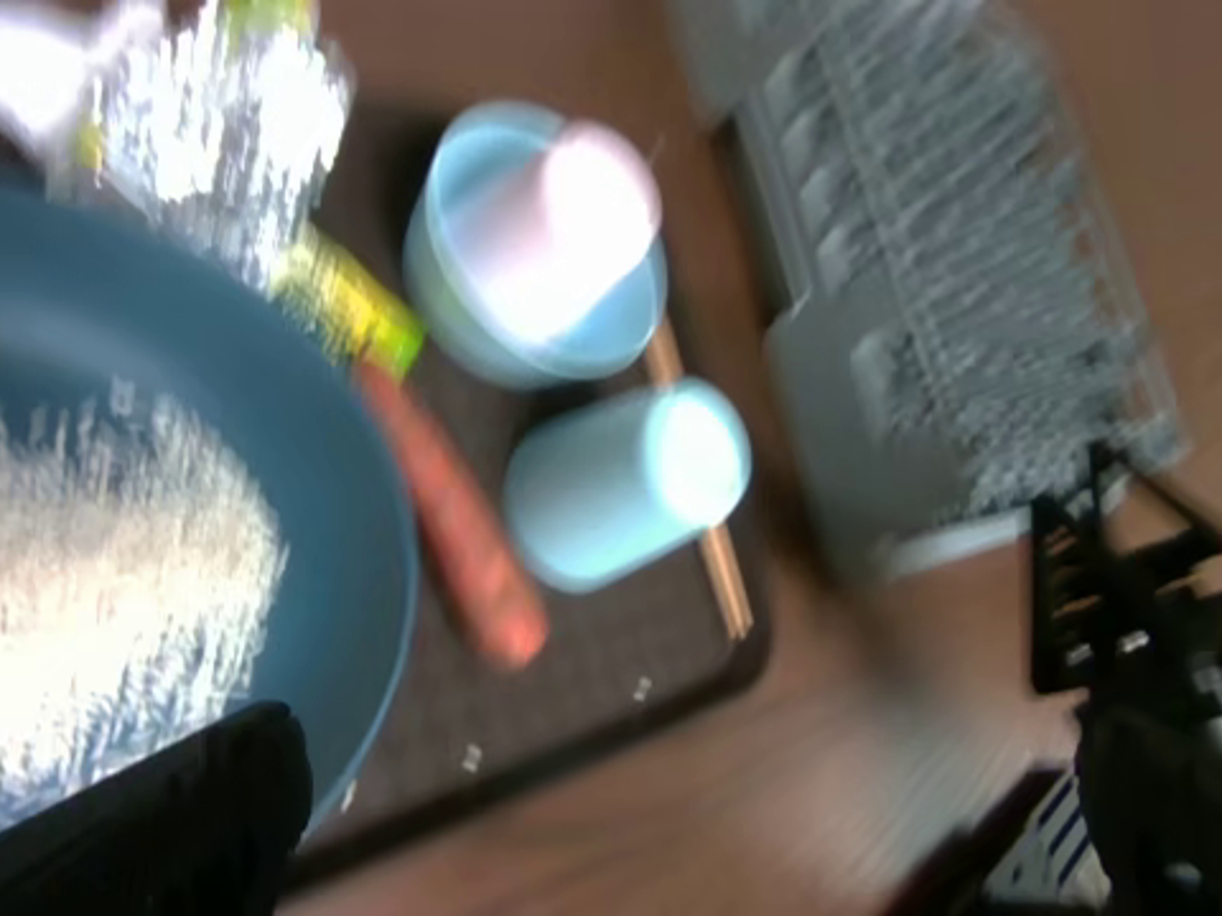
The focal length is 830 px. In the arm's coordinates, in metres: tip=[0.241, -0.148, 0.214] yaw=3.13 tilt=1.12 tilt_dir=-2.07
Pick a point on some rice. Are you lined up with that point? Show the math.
Rice: at (80, 550)
Spot straight below the gripper: (158, 815)
Offset right in the picture: about -0.041 m
Offset up in the picture: about 0.069 m
Picture right, in the arm's axes = (cos(yaw), sin(yaw)) = (cos(3.13), sin(3.13)) = (-1.000, 0.012)
Picture up, in the arm's axes = (-sin(yaw), cos(yaw)) = (-0.012, -1.000)
Move = offset right * picture right + offset up * picture up = -0.041 * (-1.000, 0.012) + 0.069 * (-0.012, -1.000) = (0.040, -0.069) m
Target = tip + move = (0.241, -0.148) + (0.040, -0.069) = (0.281, -0.217) m
Distance to move = sqrt(0.040^2 + (-0.069)^2) = 0.080 m
Lined up (within 0.02 m)? 0.080 >= 0.02, so no
